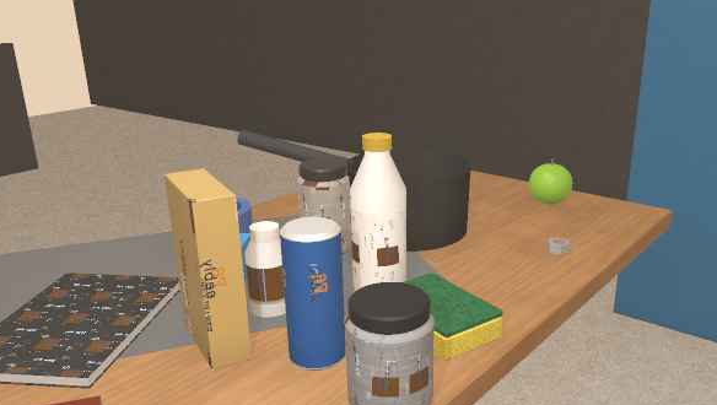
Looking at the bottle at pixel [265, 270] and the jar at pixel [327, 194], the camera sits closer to the bottle.
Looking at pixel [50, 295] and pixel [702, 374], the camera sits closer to pixel [50, 295].
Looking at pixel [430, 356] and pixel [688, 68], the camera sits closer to pixel [430, 356].
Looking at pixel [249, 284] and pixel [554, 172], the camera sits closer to pixel [249, 284].
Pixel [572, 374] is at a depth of 69.5 in.
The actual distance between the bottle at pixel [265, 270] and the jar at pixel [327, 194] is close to 6.3 in.
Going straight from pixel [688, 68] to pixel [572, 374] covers 34.1 in.
